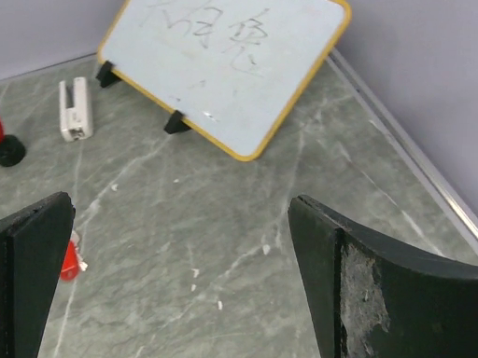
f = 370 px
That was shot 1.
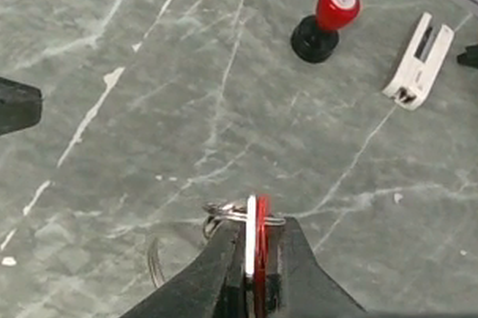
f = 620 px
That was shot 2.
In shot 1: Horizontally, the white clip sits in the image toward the left.
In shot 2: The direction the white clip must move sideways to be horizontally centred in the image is left.
